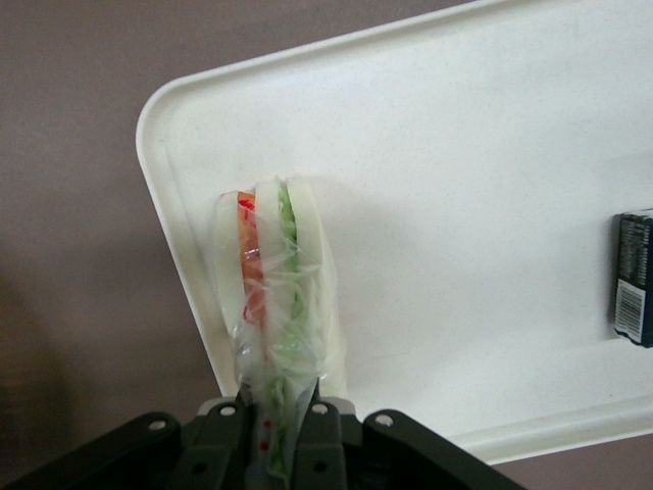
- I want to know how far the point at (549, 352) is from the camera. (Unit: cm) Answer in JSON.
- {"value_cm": 24.5}
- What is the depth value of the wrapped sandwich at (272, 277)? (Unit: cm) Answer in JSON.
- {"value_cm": 17.2}
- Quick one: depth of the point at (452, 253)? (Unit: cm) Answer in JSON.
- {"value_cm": 22.8}
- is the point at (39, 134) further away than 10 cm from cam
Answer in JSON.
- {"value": true}
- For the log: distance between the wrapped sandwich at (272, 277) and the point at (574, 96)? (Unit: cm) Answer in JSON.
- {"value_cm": 18.3}
